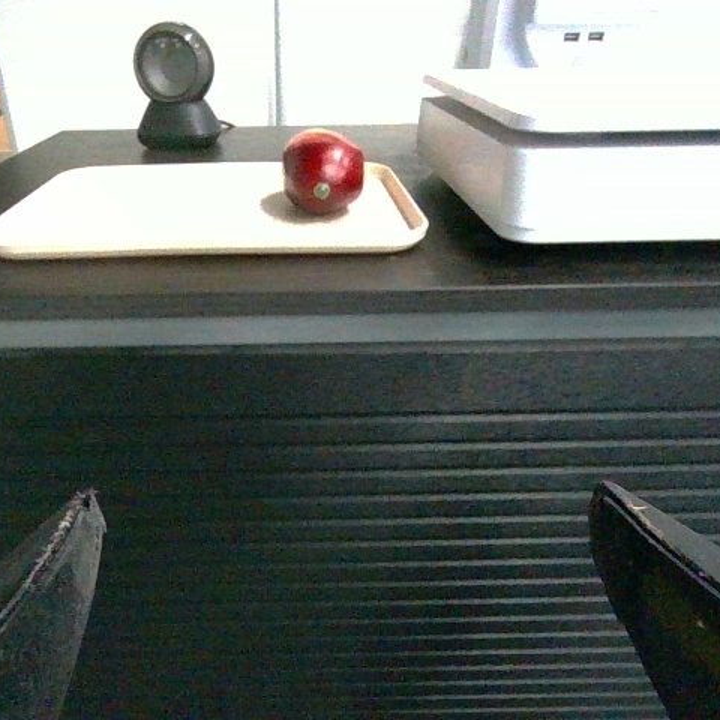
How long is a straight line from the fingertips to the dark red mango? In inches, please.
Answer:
About 14.3 inches.
